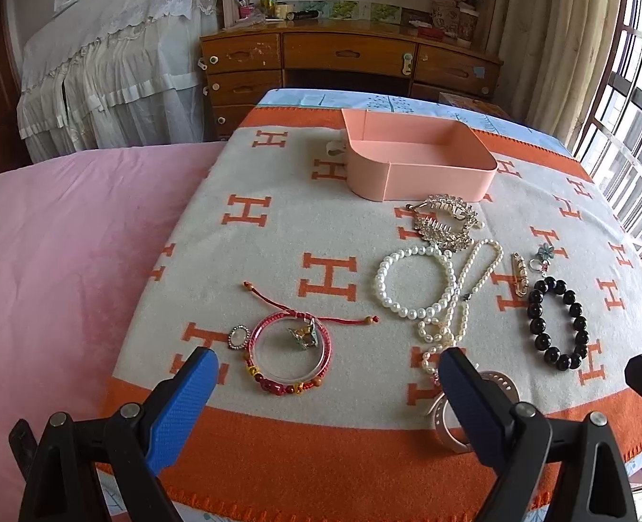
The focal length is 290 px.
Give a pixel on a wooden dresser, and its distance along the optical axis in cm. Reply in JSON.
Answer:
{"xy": [336, 55], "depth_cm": 88.5}

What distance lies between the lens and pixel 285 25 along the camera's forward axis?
0.861 m

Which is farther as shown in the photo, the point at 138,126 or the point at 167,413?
the point at 138,126

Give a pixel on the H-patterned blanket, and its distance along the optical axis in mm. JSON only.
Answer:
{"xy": [289, 231], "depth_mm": 264}

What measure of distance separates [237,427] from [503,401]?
15.9 cm

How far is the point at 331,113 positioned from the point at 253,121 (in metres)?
0.124

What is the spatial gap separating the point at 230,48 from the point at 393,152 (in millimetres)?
982

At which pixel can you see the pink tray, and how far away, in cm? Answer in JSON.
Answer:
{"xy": [431, 181], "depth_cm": 26.0}

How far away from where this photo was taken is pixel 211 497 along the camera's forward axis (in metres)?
0.130

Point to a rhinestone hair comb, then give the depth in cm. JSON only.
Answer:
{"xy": [445, 223], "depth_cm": 27.1}

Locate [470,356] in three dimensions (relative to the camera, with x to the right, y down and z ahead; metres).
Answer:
(0.111, 0.071, 0.189)

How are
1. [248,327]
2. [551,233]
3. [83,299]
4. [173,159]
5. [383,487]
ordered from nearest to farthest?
[383,487] < [248,327] < [551,233] < [83,299] < [173,159]

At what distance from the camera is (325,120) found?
405 mm

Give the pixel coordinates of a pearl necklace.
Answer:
[460, 293]

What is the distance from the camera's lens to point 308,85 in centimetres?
103.2

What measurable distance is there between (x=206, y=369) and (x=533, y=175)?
0.472 meters

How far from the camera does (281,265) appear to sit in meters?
0.240

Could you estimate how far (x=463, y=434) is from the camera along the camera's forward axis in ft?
0.506

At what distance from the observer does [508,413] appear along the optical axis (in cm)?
6.2

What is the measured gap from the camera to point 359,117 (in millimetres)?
330

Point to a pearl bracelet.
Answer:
[412,281]

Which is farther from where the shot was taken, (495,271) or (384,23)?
(384,23)

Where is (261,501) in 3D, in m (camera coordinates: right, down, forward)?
(-0.038, 0.147, 0.131)
